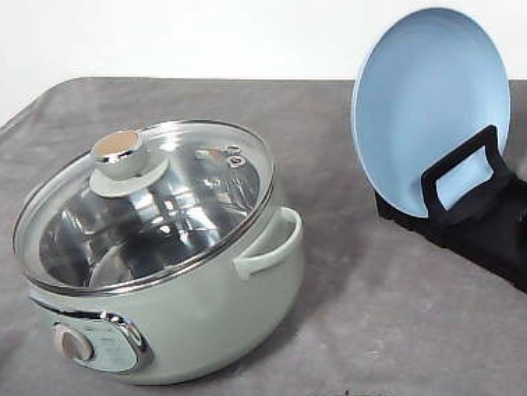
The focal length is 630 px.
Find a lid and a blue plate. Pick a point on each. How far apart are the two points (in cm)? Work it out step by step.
Lid: pixel (162, 207), depth ≈ 63.8 cm
Blue plate: pixel (432, 81), depth ≈ 63.8 cm
Gap across the image ≈ 30.1 cm
Depth gap = 63.8 − 63.8 = 0.0 cm
Distance = √(gap across the image² + depth gap²) = √(30.1² + 0.0²) = 30.1 cm
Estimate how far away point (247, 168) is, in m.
0.585
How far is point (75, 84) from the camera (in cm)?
112.1
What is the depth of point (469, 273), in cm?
60.9
